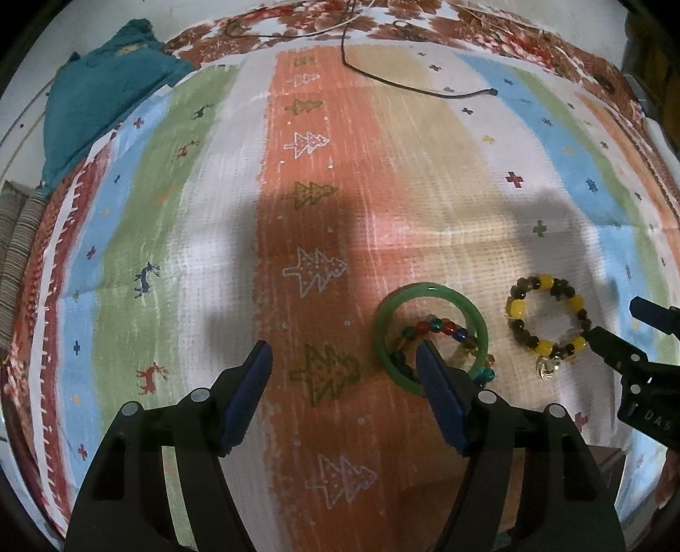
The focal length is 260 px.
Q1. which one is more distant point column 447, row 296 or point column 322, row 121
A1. It's point column 322, row 121.

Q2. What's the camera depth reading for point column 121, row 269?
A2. Point column 121, row 269 sits about 7.1 inches away.

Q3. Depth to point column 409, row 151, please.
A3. That's 8.4 inches.

